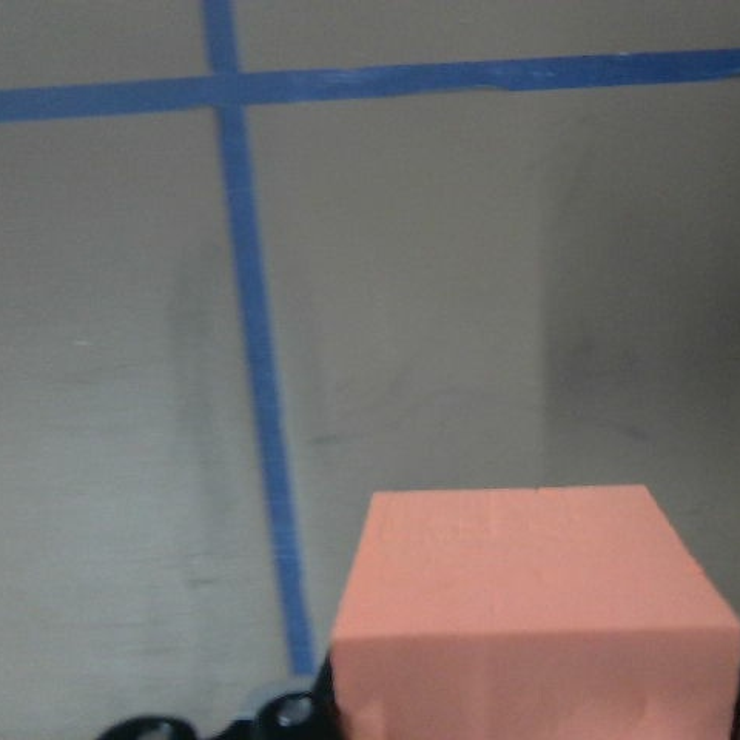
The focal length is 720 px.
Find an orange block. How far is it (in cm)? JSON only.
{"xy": [546, 612], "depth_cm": 10.8}
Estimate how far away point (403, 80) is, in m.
0.233
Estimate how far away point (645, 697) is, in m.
0.111
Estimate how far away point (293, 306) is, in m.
0.246
